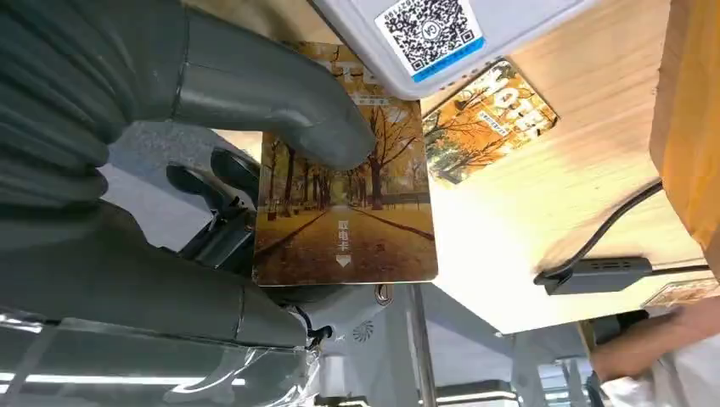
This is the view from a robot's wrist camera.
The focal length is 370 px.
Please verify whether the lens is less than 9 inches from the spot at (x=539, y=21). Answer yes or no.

yes

